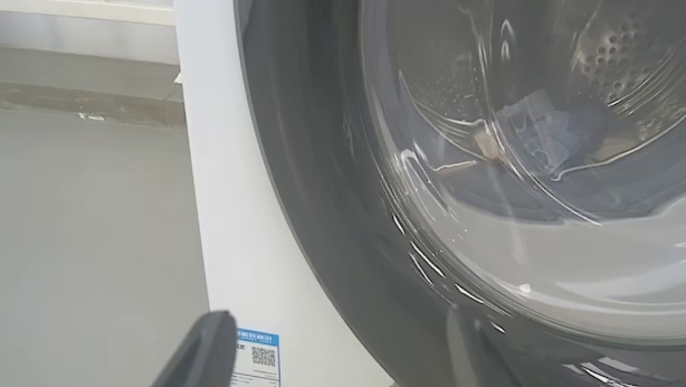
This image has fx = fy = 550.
Would you say the point at x=273, y=319 lies more than 1 m from where the camera is? Format: JSON
Answer:
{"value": false}
which of the point at x=37, y=72 and the point at x=76, y=384 does the camera see from farther away
Format: JSON
Answer:
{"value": "point at x=37, y=72"}
Which sits further from the lens, the point at x=193, y=279 or the point at x=230, y=266? Format: JSON
Answer:
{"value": "point at x=193, y=279"}
